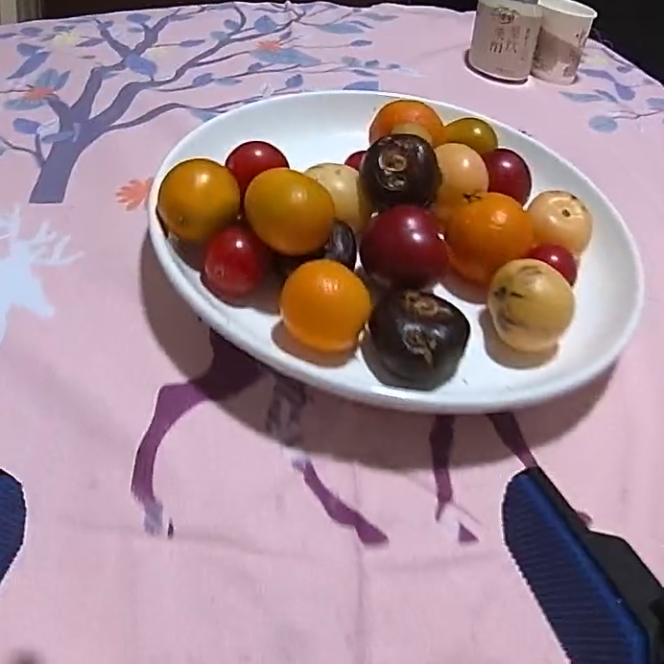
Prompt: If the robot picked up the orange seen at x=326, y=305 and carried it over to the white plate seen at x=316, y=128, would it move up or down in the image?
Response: up

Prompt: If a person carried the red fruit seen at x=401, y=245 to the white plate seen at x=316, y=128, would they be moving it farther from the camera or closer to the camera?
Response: farther

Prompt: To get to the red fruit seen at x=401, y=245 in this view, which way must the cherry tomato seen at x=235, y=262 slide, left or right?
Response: right

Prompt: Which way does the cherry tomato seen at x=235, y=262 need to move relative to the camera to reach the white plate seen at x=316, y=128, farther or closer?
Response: farther

